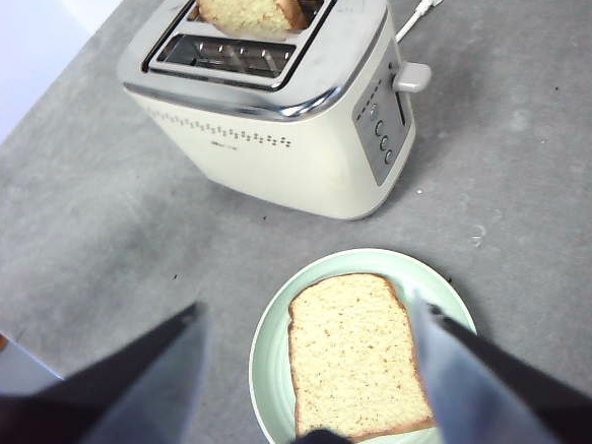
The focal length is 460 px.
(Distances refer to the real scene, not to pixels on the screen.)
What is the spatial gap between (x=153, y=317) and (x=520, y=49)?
1.692ft

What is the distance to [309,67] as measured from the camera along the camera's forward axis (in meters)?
0.353

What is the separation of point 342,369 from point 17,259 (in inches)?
19.72

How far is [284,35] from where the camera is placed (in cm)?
39.0

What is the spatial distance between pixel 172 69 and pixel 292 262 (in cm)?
22.2

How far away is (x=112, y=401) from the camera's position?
0.079 meters

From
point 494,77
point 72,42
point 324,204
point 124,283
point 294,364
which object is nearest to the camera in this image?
point 294,364

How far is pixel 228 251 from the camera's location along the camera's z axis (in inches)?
20.79

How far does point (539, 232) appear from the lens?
1.347ft

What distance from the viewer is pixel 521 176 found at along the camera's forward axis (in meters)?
0.443

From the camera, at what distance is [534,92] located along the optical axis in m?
0.483

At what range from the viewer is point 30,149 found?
0.773 meters

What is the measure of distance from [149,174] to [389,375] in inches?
17.03

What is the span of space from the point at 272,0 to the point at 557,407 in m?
0.392

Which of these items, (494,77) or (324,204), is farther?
(494,77)

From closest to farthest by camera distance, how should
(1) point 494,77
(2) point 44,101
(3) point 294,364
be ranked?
(3) point 294,364
(1) point 494,77
(2) point 44,101

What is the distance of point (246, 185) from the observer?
0.511m

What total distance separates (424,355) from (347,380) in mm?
283

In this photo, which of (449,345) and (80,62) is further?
(80,62)

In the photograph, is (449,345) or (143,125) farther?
(143,125)

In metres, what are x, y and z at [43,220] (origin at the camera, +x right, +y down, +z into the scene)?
(-0.360, -0.001, 0.671)

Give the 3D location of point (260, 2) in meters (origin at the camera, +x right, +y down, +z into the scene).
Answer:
(-0.031, -0.191, 0.401)

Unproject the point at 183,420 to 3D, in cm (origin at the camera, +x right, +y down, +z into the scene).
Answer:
(-2.7, 4.7, 11.0)
